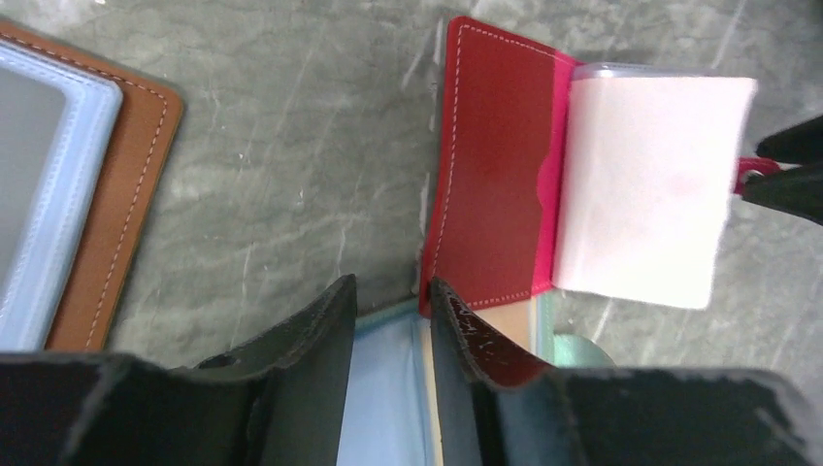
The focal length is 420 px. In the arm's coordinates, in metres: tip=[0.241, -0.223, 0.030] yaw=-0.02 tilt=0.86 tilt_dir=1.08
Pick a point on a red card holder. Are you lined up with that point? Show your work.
Red card holder: at (489, 240)
Where the gripper would land if lowered vertically: (374, 274)
Error right in the picture ≈ 0.045 m
Error up in the picture ≈ 0.012 m
Picture right, in the arm's axes = (cos(yaw), sin(yaw)) = (cos(-0.02), sin(-0.02)) = (1.000, -0.020)
Picture up, in the arm's axes = (-sin(yaw), cos(yaw)) = (0.020, 1.000)
Move = error right · picture right + error up · picture up = 0.045 · (1.000, -0.020) + 0.012 · (0.020, 1.000) = (0.045, 0.011) m
Target = tip + move = (0.241, -0.223) + (0.045, 0.011) = (0.286, -0.212) m
Distance to move = √(0.045² + 0.011²) = 0.046 m
Lined up (within 0.02 m)? 0.046 ≥ 0.02, so no
